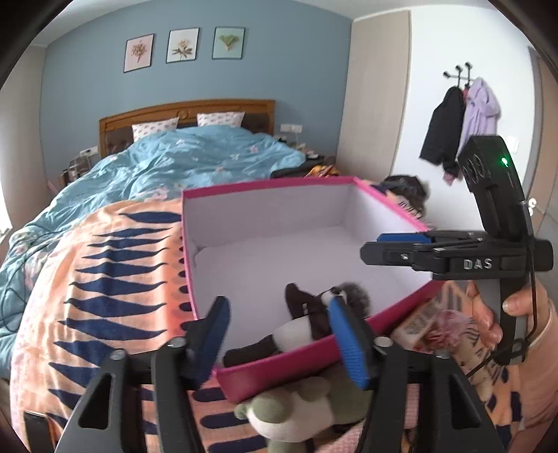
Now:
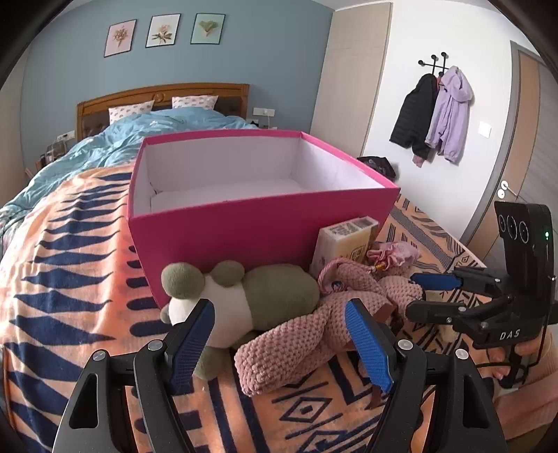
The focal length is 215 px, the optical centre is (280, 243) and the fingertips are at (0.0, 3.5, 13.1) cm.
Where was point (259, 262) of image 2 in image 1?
[332, 361]
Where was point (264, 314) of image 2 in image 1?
[346, 415]
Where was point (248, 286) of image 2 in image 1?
[332, 397]
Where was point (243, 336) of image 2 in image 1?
[322, 431]
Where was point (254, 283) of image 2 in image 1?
[338, 394]
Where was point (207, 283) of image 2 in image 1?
[294, 402]
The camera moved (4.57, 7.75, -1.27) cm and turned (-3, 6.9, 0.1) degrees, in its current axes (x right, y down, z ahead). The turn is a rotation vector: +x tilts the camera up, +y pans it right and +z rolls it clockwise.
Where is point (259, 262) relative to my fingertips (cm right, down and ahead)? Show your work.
In image 1: (332, 361)
Lens distortion: too large to triangulate
Depth by eye ≈ 19.0 cm
Right of the camera = (x - centre x) * depth / focal length = (259 - 280) * 19.0 / 215 = -1.9 cm
Down from the camera = (y - centre y) * depth / focal length = (262 - 243) * 19.0 / 215 = 1.7 cm
Offset = (right, down, depth) - fingertips = (-1.9, 1.7, 19.0) - (0.0, 3.5, 13.1) = (-1.9, -1.8, 5.9) cm
Would closing now pinch that exact spot? no
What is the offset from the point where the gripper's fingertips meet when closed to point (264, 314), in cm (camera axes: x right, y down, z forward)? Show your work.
In image 1: (346, 415)
Lens distortion: too large to triangulate
Depth by eye ≈ 14.6 cm
Right of the camera ≈ -1.1 cm
Down from the camera ≈ 5.0 cm
Offset = (right, down, depth) - fingertips = (-1.1, 5.0, 14.6) - (0.0, 3.5, 13.1) = (-1.1, 1.5, 1.5) cm
Would closing now pinch that exact spot? no
